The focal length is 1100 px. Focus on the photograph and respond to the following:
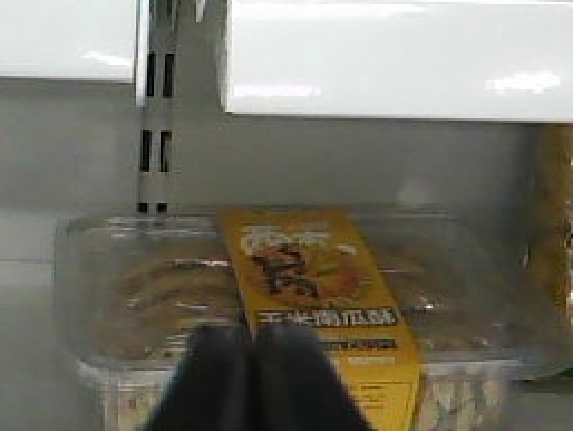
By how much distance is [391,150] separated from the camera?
675 millimetres

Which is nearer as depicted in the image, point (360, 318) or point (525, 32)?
point (525, 32)

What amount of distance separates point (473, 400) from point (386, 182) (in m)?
0.199

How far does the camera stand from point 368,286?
21.12 inches

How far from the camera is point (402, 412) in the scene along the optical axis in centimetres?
50.0

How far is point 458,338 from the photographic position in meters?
0.513

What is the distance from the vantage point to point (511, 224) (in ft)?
2.256

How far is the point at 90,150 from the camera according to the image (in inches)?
25.85

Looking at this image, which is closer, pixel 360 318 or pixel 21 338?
pixel 360 318

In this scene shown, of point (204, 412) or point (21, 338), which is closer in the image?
point (204, 412)

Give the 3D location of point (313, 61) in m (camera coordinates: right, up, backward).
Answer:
(0.006, 0.035, -0.252)

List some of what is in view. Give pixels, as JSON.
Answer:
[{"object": "yellow label", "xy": [297, 324]}]

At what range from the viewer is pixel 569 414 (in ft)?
2.032

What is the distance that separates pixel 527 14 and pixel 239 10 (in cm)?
6.7

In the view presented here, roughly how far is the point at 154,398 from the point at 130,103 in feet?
0.711

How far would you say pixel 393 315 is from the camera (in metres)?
0.513

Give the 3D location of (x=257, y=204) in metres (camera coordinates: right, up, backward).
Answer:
(-0.018, 0.007, -0.678)

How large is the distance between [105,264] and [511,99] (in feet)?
1.095
